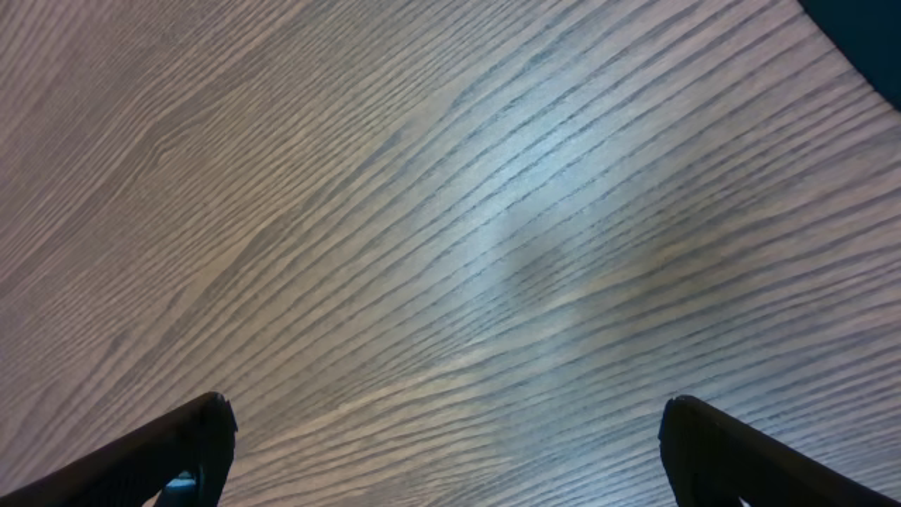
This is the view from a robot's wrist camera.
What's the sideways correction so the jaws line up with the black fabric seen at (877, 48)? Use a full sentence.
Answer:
Lining my fingers up with the black fabric takes a sideways move of 0.170 m to the right.
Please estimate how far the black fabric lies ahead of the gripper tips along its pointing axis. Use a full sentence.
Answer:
Ignoring sideways offset, the black fabric is ahead of the fingertips along the approach axis by 0.126 m.
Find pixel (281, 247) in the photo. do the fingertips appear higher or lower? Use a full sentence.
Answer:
The fingertips are lower in the photo.
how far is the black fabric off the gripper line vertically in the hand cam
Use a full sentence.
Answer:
Aligning the fingers with the black fabric, as seen in the wrist camera, takes a vertical move of 0.070 m up.
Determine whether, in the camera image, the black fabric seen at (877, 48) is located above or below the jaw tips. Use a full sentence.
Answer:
The black fabric seen at (877, 48) appears above the jaw tips in the camera image.
